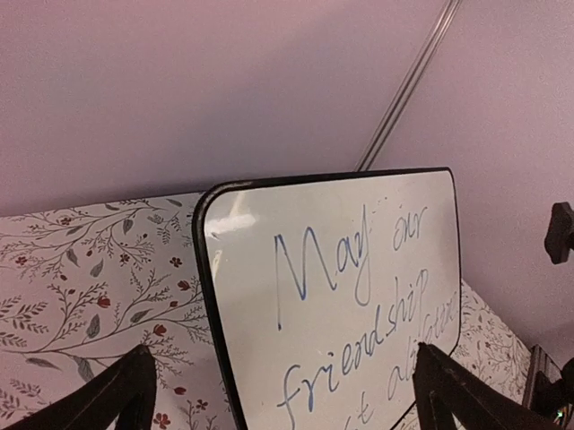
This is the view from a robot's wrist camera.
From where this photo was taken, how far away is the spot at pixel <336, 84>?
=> 59.2 cm.
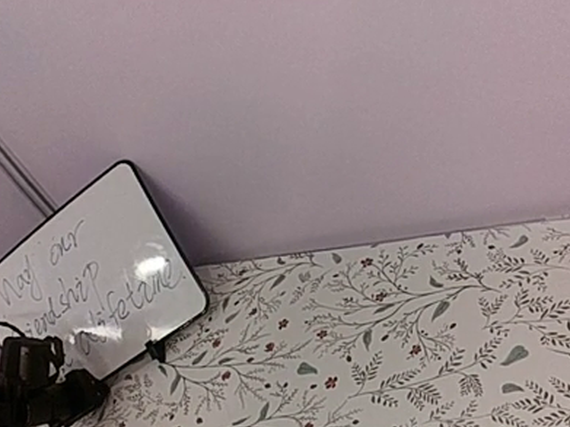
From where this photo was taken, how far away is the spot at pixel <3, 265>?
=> 83.2 cm.
